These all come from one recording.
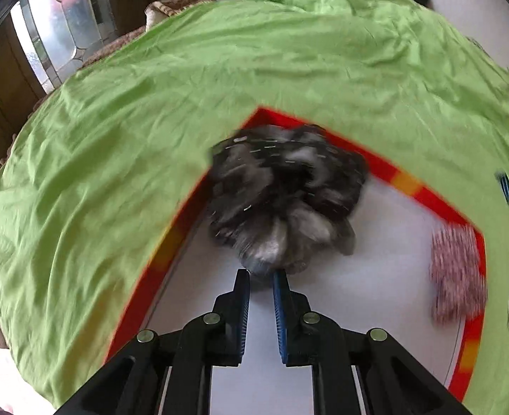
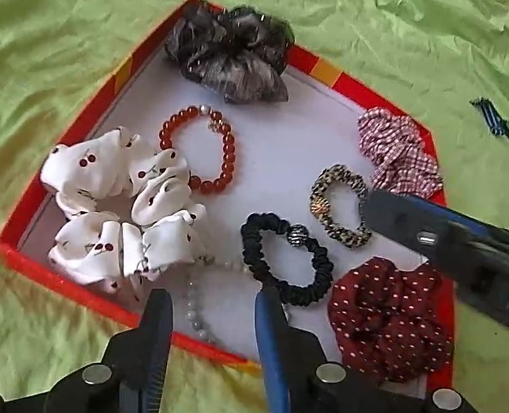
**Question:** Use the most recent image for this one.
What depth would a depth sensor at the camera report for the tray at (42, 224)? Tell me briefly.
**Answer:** About 16.7 centimetres.

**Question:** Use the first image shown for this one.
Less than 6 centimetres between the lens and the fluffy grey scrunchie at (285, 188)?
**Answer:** no

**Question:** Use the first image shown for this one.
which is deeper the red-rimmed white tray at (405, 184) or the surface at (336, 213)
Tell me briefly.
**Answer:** It would be the red-rimmed white tray at (405, 184).

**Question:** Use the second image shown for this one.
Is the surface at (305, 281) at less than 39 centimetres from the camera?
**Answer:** yes

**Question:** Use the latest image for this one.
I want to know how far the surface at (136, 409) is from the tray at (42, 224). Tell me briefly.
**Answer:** approx 13.1 centimetres

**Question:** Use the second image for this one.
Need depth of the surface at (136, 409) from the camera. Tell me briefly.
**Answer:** It's 6.8 centimetres away.

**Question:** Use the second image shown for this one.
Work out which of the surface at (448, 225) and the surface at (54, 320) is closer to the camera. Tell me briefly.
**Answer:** The surface at (448, 225) is the nearer one.

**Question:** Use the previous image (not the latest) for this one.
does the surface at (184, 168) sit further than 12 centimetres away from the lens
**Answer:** yes

